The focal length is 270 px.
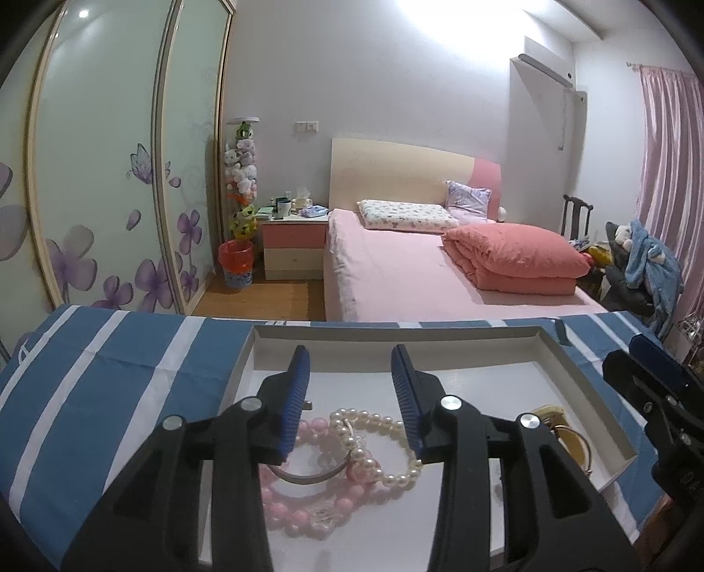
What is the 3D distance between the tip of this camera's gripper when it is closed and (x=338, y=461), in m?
0.082

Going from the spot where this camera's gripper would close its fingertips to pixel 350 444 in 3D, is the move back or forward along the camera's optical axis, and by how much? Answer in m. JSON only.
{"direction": "forward", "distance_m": 0.024}

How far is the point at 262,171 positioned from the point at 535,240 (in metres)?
1.857

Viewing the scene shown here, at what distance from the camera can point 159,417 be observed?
16.3 cm

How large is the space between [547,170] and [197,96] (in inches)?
120.69

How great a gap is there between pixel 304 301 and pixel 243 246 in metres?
0.615

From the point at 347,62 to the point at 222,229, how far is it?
64.32 inches

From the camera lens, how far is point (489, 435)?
0.211 feet

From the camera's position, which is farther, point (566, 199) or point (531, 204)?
point (531, 204)

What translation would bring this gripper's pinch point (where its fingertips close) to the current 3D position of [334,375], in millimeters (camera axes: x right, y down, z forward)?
(-15, 45, 104)

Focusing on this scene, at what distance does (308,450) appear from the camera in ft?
0.537

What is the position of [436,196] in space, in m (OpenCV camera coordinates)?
(0.681, -0.726, 1.999)

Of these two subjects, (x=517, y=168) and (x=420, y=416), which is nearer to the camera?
(x=420, y=416)

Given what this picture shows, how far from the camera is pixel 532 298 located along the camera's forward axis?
1068mm

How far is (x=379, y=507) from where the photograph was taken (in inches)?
5.08

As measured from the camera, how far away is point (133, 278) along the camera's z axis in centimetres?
91.0

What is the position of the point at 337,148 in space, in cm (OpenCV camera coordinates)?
(-10.2, -100.8, 179.4)

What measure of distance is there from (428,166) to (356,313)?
61.31 inches

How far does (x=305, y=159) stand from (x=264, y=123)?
43.5cm

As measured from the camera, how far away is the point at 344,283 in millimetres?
1086

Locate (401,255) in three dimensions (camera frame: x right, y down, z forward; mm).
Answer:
(250, -156, 1329)

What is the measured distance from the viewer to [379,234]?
1587mm

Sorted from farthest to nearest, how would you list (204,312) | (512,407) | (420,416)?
1. (204,312)
2. (512,407)
3. (420,416)

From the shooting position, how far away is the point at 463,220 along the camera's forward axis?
1827mm

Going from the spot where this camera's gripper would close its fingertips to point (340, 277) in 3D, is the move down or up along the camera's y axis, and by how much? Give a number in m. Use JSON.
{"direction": "up", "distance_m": 0.074}

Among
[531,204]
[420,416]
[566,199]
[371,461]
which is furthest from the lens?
[531,204]

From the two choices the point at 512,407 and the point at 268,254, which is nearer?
the point at 512,407
